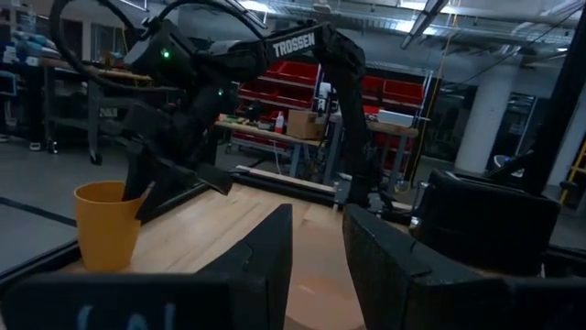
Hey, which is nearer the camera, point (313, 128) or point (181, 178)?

point (181, 178)

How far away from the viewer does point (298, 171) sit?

roughly 133 inches

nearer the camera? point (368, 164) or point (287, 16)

point (368, 164)

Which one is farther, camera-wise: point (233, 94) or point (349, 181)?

point (349, 181)

